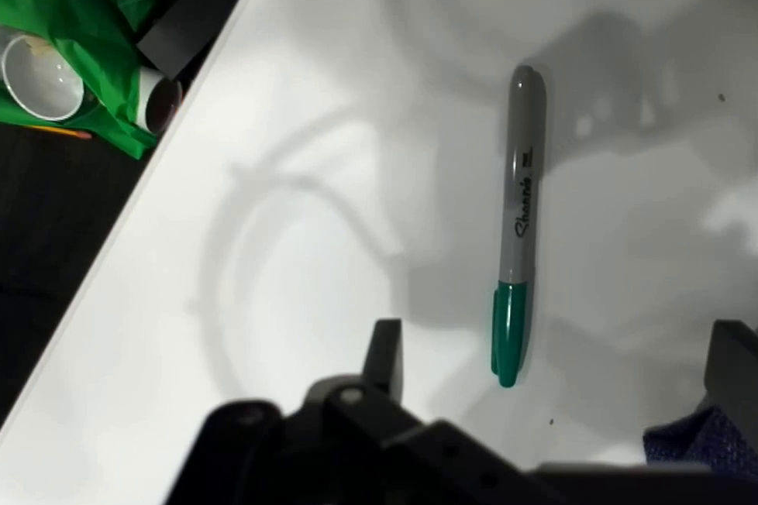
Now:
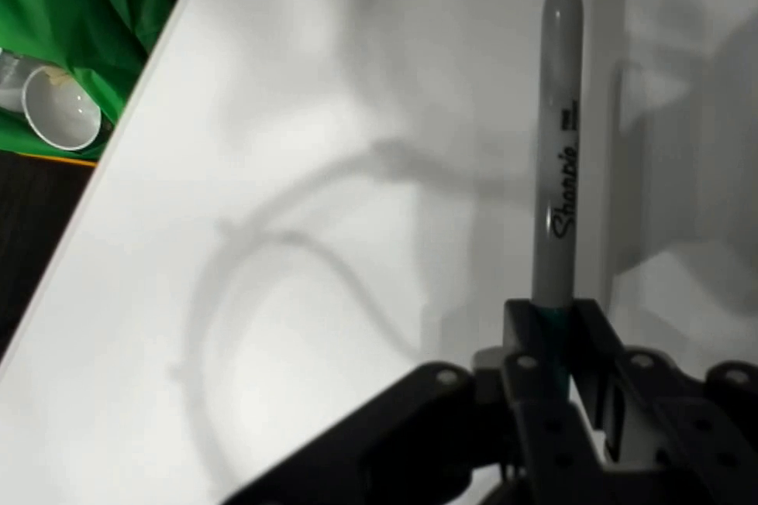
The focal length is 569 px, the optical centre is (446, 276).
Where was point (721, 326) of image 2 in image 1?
[654, 343]
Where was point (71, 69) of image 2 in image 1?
[53, 40]
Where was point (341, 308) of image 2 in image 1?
[338, 323]
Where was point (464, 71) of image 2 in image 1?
[447, 133]
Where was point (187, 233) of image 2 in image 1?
[207, 259]
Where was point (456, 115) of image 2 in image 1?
[440, 168]
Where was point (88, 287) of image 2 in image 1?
[119, 302]
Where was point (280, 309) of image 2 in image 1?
[286, 323]
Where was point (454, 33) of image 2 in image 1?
[439, 101]
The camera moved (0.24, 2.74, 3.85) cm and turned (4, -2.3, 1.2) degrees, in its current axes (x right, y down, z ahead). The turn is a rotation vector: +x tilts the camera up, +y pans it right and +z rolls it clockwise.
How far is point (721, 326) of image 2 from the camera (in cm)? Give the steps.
Same point in image 1: (654, 343)
Lens distortion: small
Without the rotation = (654, 343) rotated by (-4, 2.3, -1.2) degrees = (685, 380)
Shift in y = 380 - 326 = 54 px
Pixels from centre = 380 - 276 = 104 px
Depth = (focal length · move down - pixels from centre · move ahead) / shift = (569 · 2.74 - 104 · 3.85) / 54 = (1559.06 - 400.4) / 54 = 1158.66 / 54 = 21.5 cm
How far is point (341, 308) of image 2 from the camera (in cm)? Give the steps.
Same point in image 1: (338, 323)
Lens distortion: small
Without the rotation = (338, 323) rotated by (-4, 2.3, -1.2) degrees = (362, 365)
Shift in y = 365 - 308 = 57 px
Pixels from centre = 365 - 276 = 89 px
Depth = (focal length · move down - pixels from centre · move ahead) / shift = (569 · 2.74 - 89 · 3.85) / 57 = (1559.06 - 342.65) / 57 = 1216.41 / 57 = 21.3 cm
